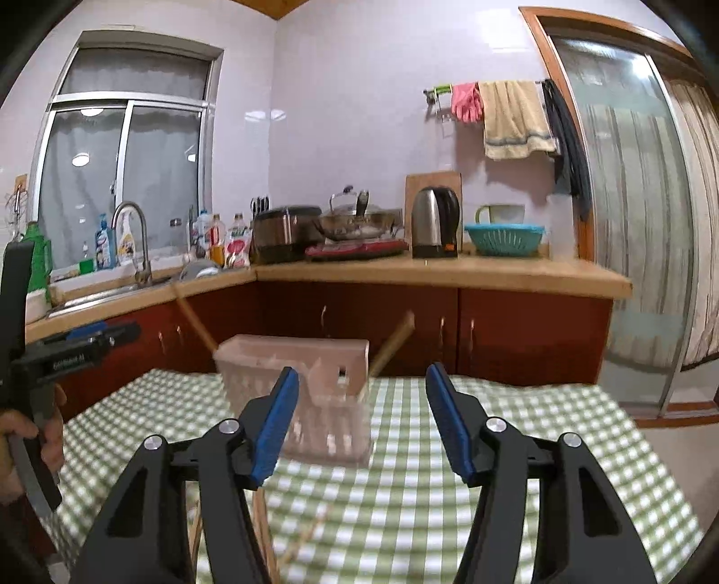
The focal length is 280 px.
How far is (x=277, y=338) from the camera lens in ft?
3.290

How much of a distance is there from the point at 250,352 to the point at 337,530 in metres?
0.248

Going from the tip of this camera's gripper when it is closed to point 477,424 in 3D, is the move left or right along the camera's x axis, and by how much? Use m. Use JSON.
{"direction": "right", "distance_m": 0.037}

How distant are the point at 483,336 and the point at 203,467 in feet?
2.065

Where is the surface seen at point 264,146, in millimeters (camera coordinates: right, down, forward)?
(-655, -1055, 1555)

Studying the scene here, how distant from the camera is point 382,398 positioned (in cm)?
45.5

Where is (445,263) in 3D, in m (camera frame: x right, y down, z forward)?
(0.217, -0.102, 0.693)

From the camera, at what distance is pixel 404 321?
0.696m

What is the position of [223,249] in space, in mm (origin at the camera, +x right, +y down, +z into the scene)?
(-670, -256, 1195)

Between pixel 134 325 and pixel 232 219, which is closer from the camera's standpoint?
pixel 134 325

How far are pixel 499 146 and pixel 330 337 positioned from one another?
964 mm

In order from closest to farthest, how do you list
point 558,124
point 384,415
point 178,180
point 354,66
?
1. point 384,415
2. point 558,124
3. point 354,66
4. point 178,180

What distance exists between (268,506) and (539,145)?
1.199 meters

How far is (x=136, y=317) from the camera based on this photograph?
0.598 metres

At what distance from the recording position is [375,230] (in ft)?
3.209

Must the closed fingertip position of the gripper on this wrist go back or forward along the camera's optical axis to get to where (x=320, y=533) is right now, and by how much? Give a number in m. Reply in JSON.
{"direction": "forward", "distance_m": 0.070}

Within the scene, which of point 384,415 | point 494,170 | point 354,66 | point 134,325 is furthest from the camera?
point 354,66

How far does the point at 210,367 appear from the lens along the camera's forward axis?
0.826m

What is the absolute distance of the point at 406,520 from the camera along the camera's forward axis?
212 mm

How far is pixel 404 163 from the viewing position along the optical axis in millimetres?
1157

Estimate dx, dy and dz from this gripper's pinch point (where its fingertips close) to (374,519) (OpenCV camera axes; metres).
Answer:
(0.012, 0.184, 0.089)

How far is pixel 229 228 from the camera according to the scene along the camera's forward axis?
1.232 metres

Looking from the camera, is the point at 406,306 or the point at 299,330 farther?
the point at 299,330

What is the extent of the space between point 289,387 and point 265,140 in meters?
1.941

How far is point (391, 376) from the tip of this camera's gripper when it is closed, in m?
0.656

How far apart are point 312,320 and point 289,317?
112mm

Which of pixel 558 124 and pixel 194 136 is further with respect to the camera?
pixel 194 136
